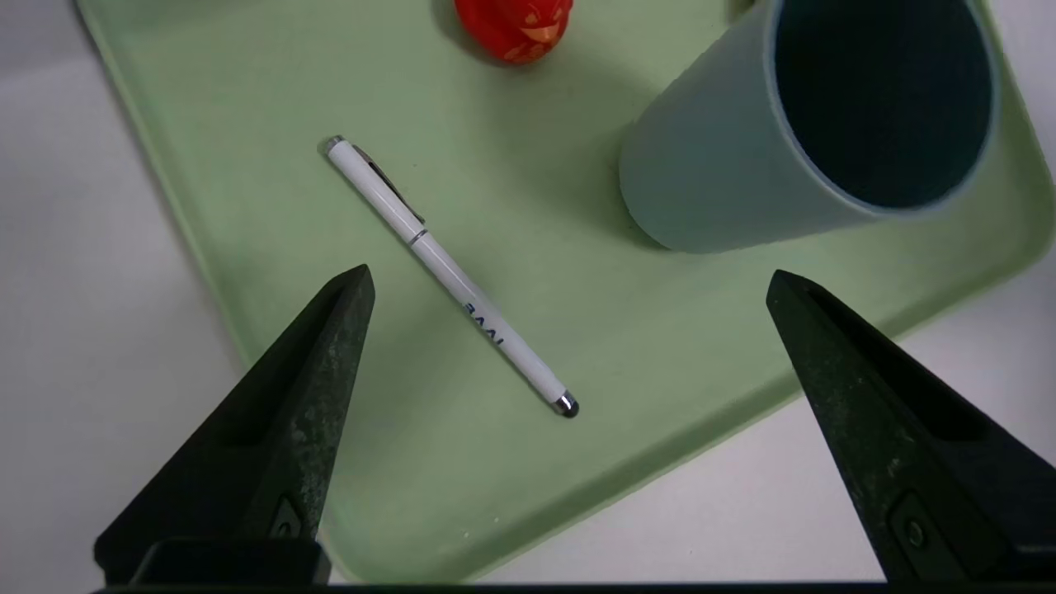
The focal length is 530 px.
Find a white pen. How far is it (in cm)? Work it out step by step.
Pixel: (450, 272)
Edges: (331, 138), (576, 413)
Span in pixels = √((576 − 331)² + (413 − 138)²) = 368 px
Real span ≈ 14.0 cm
Depth = focal length × real span ÷ span in pixels = 530 × 14.0 ÷ 368 = 20.2 cm
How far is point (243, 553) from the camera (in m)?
0.058
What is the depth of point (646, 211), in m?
0.205
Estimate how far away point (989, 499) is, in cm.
6.4
